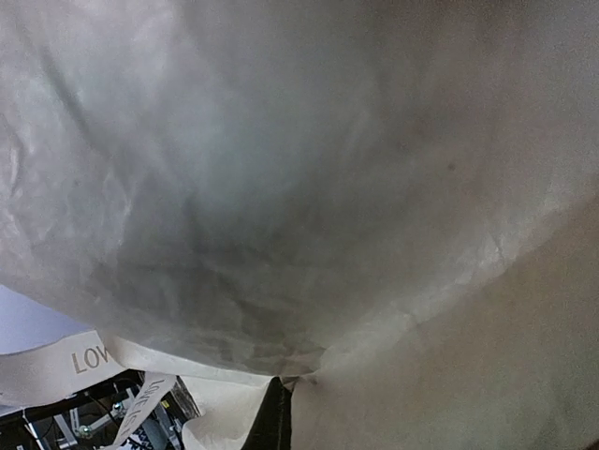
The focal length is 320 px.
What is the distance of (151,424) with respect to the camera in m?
0.681

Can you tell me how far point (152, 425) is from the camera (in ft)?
2.235

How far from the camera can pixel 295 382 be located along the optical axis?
3.52 inches

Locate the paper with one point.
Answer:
[328, 187]
